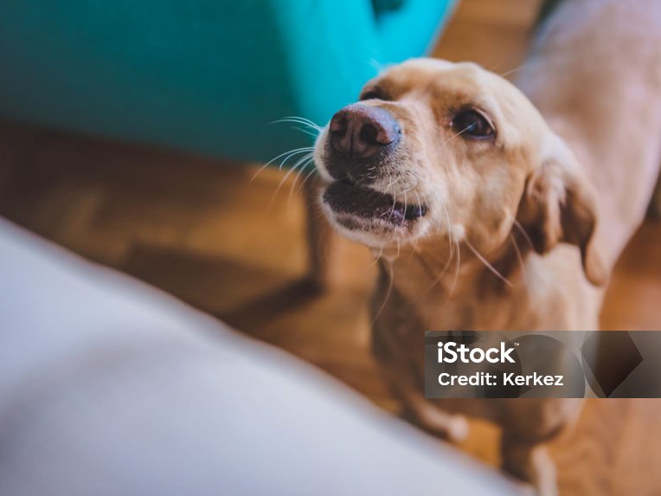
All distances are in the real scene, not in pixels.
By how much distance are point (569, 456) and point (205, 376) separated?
16.8 inches

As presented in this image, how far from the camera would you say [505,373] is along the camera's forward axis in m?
0.45

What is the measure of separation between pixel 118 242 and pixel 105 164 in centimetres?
20

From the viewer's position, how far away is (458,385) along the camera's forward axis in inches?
18.4

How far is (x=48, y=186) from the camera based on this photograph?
96 centimetres

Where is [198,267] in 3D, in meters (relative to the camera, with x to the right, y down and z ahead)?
(-0.17, 0.03, 0.85)

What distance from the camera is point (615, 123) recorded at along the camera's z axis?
0.43 m

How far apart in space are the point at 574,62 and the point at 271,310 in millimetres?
516

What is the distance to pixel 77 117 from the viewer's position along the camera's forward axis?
67 cm

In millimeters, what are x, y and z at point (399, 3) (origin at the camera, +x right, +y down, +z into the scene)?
(48, -171, 480)

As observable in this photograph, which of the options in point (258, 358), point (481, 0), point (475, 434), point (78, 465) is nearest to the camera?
point (78, 465)

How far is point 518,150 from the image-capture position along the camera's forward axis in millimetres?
372

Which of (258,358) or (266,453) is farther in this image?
(258,358)

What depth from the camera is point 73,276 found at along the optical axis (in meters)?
0.33

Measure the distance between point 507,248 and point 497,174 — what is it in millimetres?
54

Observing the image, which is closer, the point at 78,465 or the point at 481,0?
the point at 78,465

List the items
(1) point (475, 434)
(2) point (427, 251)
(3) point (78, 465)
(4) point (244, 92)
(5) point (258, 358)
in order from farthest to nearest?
(1) point (475, 434)
(4) point (244, 92)
(2) point (427, 251)
(5) point (258, 358)
(3) point (78, 465)

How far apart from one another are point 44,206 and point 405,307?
63cm

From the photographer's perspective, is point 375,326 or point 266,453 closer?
point 266,453

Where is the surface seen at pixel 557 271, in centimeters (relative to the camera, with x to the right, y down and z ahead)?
(14, 1, 43)

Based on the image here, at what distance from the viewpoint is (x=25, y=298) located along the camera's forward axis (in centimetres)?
32

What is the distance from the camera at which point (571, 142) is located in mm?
409

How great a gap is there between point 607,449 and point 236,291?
47cm
